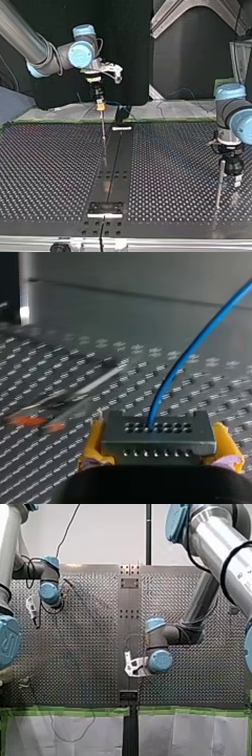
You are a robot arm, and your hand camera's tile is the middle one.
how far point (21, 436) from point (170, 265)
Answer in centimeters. Roughly 27.7 cm
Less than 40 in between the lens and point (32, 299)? Yes
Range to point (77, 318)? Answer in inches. Roughly 13.7 in
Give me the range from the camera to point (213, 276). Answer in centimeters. Roughly 29.3 cm
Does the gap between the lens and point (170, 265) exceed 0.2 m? Yes
